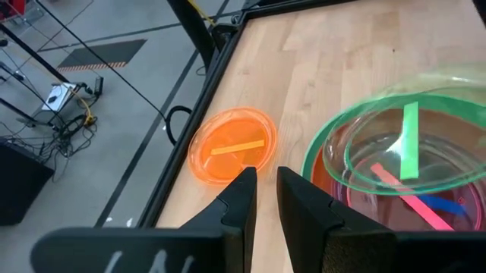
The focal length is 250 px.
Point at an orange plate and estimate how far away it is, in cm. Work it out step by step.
Location: (233, 142)
Edges: (189, 163), (274, 126)
Size in pixels = √((274 − 189)² + (163 − 126)²) = 93 px
Physical size ≈ 15.9 cm
Distance from the camera = focal length × physical size / size in pixels = 250 × 15.9 / 93 = 42.7 cm
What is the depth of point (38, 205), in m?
1.855
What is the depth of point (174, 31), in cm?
304.2
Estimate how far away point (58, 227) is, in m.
1.650
